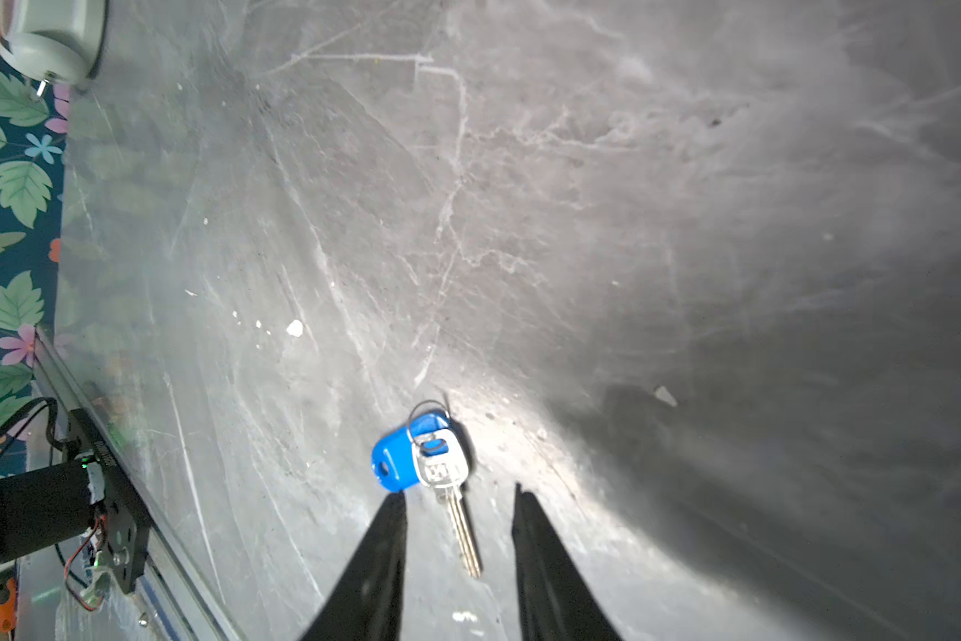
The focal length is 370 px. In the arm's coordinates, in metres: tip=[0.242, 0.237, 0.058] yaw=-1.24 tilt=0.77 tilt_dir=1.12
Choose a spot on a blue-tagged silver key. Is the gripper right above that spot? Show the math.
Blue-tagged silver key: pixel (441, 463)
Where the gripper would land: (524, 456)
Error right in the image: about -0.035 m
Error up in the image: about -0.009 m
Image right, in the arm's axes = (cos(yaw), sin(yaw)) = (cos(-1.24), sin(-1.24)) = (0.325, -0.946)
Image up, in the arm's axes = (-sin(yaw), cos(yaw)) = (0.946, 0.325)
Move = error right * image right + error up * image up = -0.035 * (0.325, -0.946) + (-0.009) * (0.946, 0.325) = (-0.020, 0.030) m
Goal = tip + move = (0.242, 0.237) + (-0.020, 0.030) = (0.222, 0.267) m
Distance to move = sqrt((-0.020)^2 + 0.030^2) = 0.036 m
Lined up (within 0.02 m)? 0.036 >= 0.02, so no
